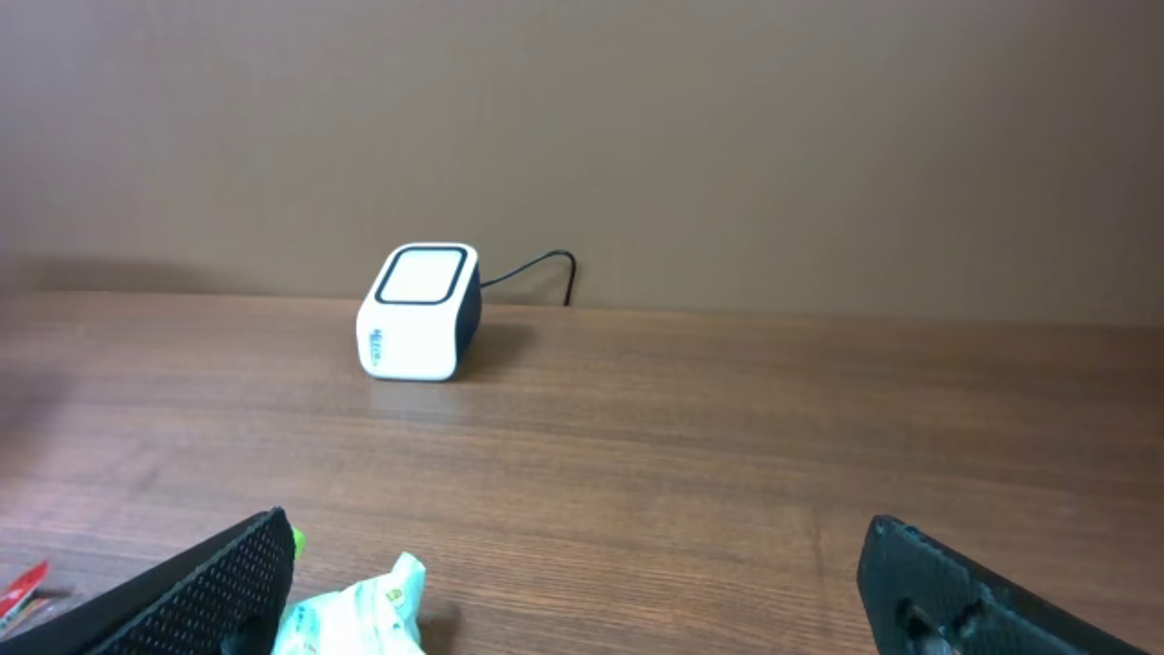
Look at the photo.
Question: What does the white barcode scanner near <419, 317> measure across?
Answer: 10 cm, roughly.

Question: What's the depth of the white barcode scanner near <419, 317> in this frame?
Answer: The depth is 49 cm.

